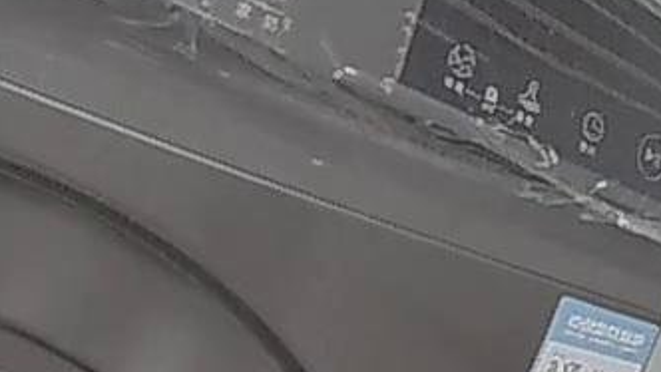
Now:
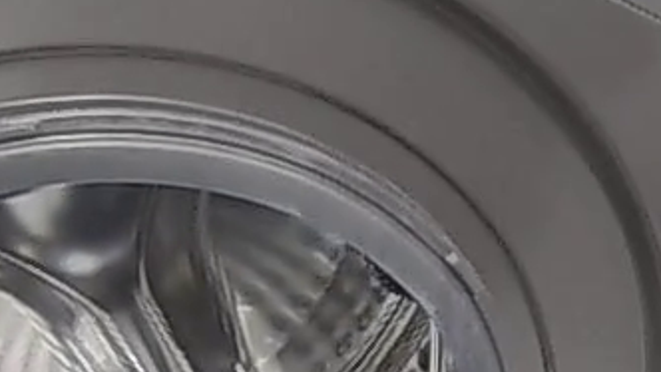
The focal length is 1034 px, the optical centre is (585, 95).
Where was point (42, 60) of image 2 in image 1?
out of view
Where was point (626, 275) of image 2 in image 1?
out of view
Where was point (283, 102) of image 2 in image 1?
out of view
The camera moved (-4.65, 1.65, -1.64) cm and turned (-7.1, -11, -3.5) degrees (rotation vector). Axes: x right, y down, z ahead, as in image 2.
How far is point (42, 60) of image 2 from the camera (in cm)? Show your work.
In image 1: out of view, so can't triangulate
Depth ≈ 28.5 cm
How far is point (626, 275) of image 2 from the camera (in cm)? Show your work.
In image 1: out of view, so can't triangulate
Depth ≈ 40.6 cm
